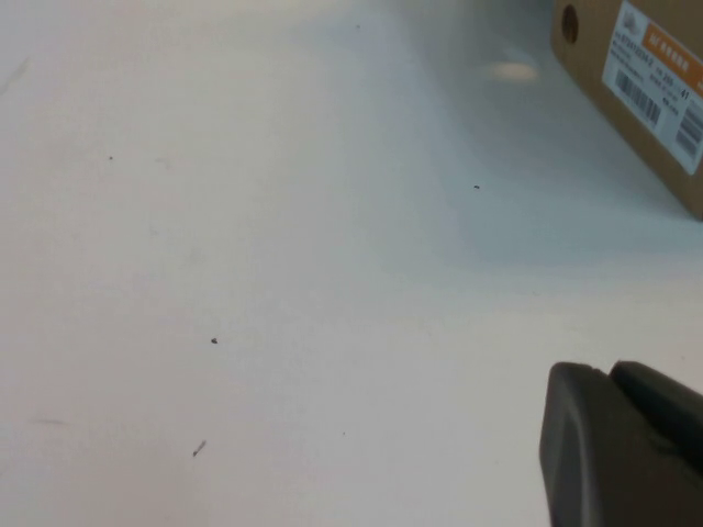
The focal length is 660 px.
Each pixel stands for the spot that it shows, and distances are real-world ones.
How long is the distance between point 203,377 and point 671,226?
0.239m

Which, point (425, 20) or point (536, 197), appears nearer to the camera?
point (536, 197)

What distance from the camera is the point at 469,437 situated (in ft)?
0.801

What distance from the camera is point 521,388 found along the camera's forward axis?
261mm

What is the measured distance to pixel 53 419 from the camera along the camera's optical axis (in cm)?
24.9

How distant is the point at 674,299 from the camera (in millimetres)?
298

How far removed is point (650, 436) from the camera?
86 millimetres

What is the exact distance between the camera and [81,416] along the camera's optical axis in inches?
9.84

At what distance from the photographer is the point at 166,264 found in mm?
310

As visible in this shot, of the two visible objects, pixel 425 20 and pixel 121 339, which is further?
pixel 425 20

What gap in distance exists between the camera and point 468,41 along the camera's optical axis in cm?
49.3

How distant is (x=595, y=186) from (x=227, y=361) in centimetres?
22.0

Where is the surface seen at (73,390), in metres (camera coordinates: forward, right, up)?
(0.259, -0.106, -0.043)

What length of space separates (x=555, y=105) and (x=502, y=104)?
33 millimetres

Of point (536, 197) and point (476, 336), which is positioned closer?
point (476, 336)

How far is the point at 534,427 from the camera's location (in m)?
0.248

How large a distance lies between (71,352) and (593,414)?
0.233 meters

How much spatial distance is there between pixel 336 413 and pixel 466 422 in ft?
0.159

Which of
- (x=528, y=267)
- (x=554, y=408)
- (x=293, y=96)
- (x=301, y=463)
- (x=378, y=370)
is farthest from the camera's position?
(x=293, y=96)

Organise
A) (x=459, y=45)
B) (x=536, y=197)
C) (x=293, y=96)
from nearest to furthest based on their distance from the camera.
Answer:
(x=536, y=197)
(x=293, y=96)
(x=459, y=45)

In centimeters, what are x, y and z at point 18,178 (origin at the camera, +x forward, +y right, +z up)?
(35.9, -17.6, 5.3)

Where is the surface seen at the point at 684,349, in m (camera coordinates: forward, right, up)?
(0.277, 0.139, -0.030)

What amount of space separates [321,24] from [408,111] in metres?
0.141
